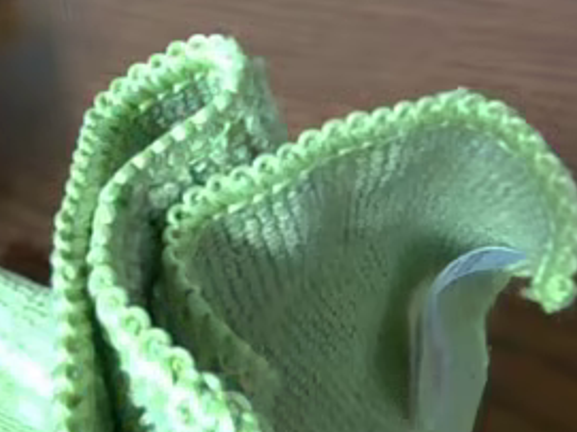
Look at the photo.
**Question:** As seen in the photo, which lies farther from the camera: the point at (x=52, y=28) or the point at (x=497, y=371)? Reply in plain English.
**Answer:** It would be the point at (x=52, y=28).

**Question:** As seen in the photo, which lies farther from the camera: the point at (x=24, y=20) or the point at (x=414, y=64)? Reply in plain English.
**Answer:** It would be the point at (x=24, y=20).

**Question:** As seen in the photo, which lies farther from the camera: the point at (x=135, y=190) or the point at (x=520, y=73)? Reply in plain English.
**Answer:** It would be the point at (x=520, y=73).

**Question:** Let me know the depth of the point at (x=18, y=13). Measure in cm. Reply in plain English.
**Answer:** It's roughly 31.7 centimetres from the lens.

